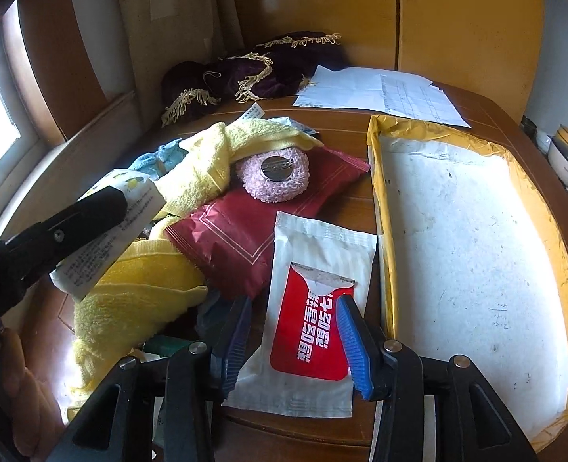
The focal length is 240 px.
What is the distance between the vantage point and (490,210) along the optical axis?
181 mm

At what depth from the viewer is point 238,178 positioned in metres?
0.190

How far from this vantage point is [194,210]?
187mm

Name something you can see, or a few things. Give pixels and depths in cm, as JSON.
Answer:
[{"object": "sachet", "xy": [316, 314], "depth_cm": 12.2}]

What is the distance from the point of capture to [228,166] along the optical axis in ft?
0.597

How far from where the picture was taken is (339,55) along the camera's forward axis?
46.1cm

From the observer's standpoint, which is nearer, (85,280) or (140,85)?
(85,280)

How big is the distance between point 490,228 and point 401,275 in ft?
0.387

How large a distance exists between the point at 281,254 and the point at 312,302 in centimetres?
3.1

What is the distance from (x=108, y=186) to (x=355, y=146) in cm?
25.3

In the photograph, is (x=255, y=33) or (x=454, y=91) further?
(x=255, y=33)

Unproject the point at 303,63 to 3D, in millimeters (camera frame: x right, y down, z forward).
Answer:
(39, -353, 424)

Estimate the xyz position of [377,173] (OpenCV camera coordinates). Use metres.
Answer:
(0.065, -0.040, 0.157)

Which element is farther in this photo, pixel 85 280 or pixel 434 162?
pixel 434 162

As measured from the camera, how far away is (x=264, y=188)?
0.171 metres

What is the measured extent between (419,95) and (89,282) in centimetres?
54.0

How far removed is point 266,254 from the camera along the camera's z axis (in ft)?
0.538

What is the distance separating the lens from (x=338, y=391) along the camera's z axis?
11.7 centimetres
